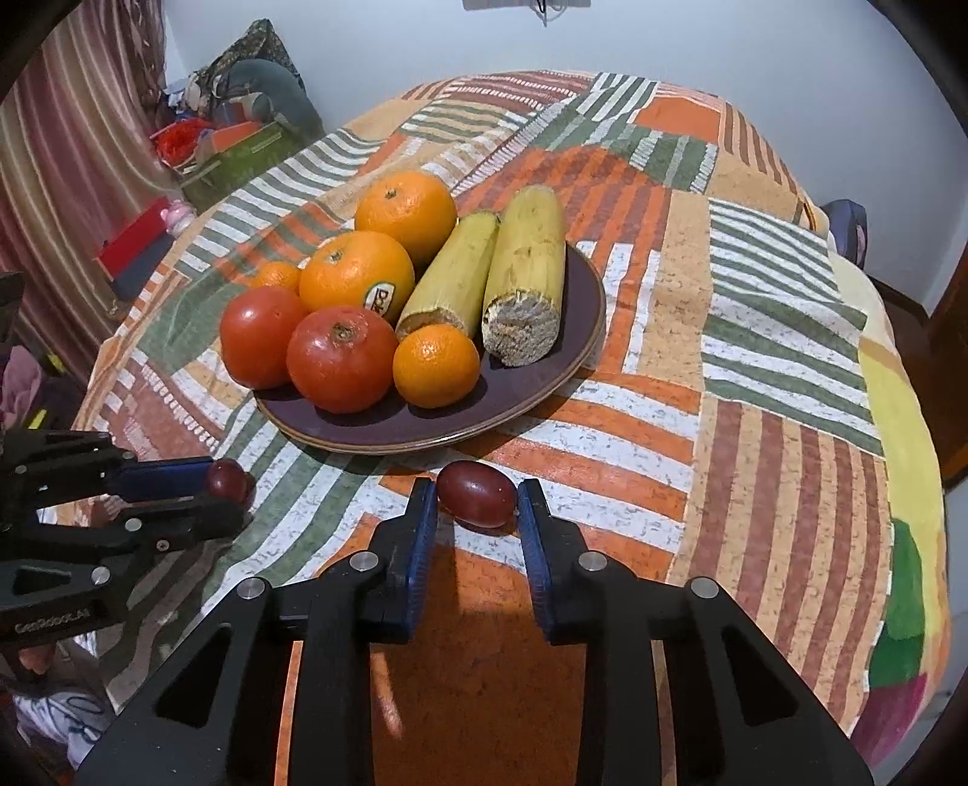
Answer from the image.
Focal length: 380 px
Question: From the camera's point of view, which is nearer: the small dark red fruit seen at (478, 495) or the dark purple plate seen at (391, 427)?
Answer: The small dark red fruit

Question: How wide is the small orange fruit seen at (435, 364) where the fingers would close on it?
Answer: 0.034 metres

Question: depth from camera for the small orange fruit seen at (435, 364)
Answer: 0.137 metres

